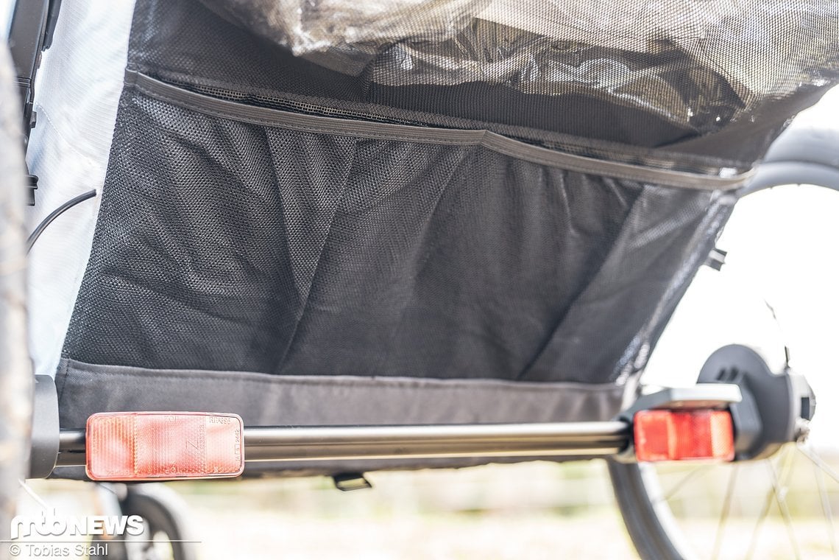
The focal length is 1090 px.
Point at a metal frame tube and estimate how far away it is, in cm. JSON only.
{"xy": [409, 443], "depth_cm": 83.0}
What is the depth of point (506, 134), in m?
0.815
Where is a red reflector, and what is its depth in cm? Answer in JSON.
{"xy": [163, 446], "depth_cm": 71.3}
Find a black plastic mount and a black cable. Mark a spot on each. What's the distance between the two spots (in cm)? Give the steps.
Black plastic mount: pixel (761, 401), depth: about 92.2 cm
Black cable: pixel (54, 216), depth: about 73.7 cm
Difference in the image plane: about 55.4 cm
Depth difference = 92.2 - 73.7 = 18.5 cm
Total distance = sqrt(difference in the image plane^2 + depth difference^2) = sqrt(55.4^2 + 18.5^2) = 58.4 cm
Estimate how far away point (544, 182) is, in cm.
86.0
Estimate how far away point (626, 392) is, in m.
1.062
